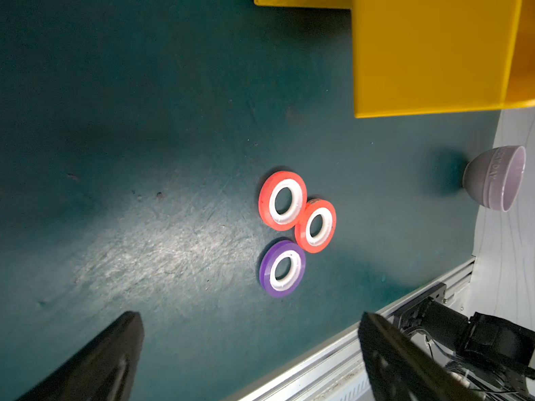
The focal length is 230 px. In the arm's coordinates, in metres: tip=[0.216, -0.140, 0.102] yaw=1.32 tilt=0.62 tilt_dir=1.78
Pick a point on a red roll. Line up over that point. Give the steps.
Red roll: at (282, 201)
Going straight down, the gripper lands at: (186, 248)
Gap right in the image ≈ 0.089 m
Gap up in the image ≈ 0.023 m
Image right, in the arm's axes = (cos(yaw), sin(yaw)) = (cos(1.32), sin(1.32)) = (0.248, 0.969)
Image up, in the arm's axes = (-sin(yaw), cos(yaw)) = (-0.969, 0.248)
Move = gap right × image right + gap up × image up = 0.089 × (0.248, 0.969) + 0.023 × (-0.969, 0.248) = (0.000, 0.092) m
Target = tip + move = (0.216, -0.140) + (0.000, 0.092) = (0.216, -0.048) m
Length of the move = √(0.000² + 0.092²) = 0.092 m
Already lined up (within 0.02 m)? 0.092 ≥ 0.02, so no
